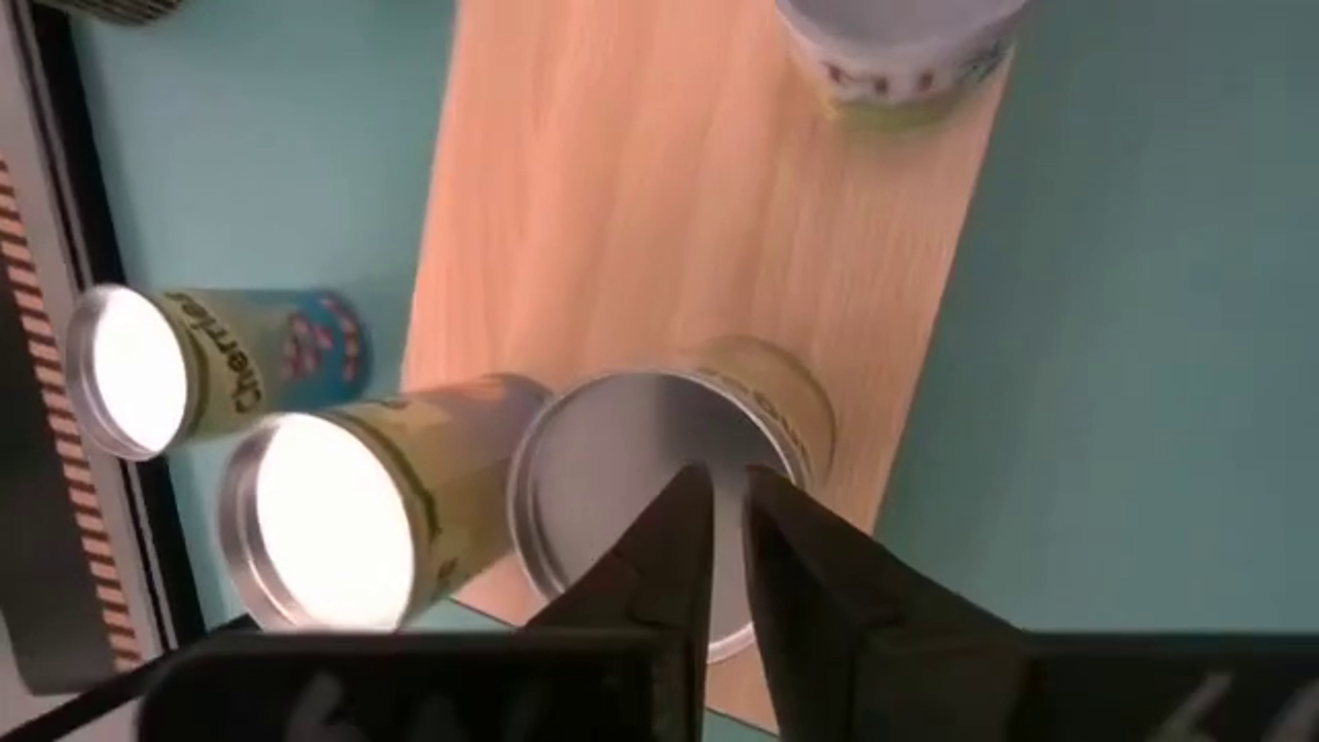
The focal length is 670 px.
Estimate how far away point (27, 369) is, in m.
0.402
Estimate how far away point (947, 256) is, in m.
0.209
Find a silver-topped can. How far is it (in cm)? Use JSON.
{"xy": [363, 516], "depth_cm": 17.2}
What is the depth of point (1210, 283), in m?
0.224
